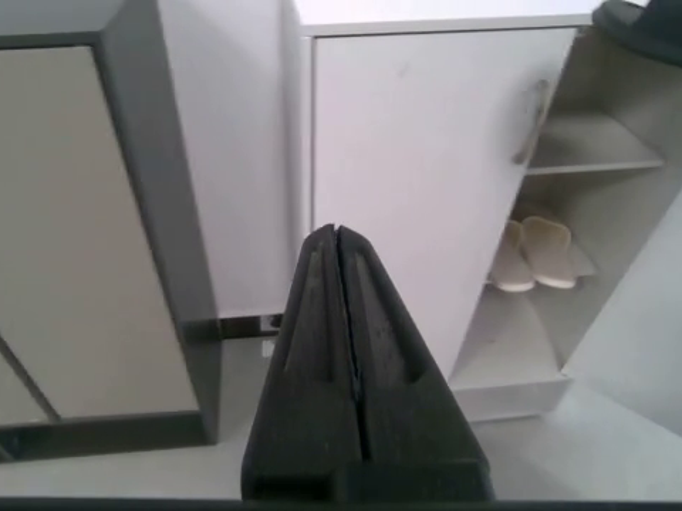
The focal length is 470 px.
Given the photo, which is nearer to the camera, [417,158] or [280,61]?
[417,158]

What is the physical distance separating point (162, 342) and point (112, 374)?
107 millimetres

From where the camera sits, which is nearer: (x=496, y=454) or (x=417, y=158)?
(x=417, y=158)

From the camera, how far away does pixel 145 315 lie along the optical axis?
22.99 inches

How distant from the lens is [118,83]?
1.317ft

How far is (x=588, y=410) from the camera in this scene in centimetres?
95.2

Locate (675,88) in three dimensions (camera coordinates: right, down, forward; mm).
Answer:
(411, -206, 613)

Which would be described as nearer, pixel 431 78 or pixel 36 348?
pixel 431 78

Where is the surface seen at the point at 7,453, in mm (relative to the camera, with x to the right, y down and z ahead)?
(-587, 350, 758)

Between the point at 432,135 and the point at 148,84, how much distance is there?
0.321 m

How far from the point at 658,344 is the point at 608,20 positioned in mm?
515

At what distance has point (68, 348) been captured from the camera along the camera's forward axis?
1.975 feet

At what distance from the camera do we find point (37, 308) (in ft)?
1.793

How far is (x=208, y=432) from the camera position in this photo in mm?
804

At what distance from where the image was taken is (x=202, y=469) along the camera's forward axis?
813 mm

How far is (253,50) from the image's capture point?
2.116ft

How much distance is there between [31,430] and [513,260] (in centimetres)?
87.4

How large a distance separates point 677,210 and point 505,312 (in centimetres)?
37.5

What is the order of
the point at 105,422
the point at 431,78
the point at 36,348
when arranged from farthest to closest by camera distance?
the point at 105,422 > the point at 36,348 > the point at 431,78

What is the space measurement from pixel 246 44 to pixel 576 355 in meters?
0.719

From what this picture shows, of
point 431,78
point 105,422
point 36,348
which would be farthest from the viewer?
point 105,422

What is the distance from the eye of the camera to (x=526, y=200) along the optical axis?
876 mm

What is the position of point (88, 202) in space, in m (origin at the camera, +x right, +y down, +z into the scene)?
(-0.264, -0.056, 0.462)
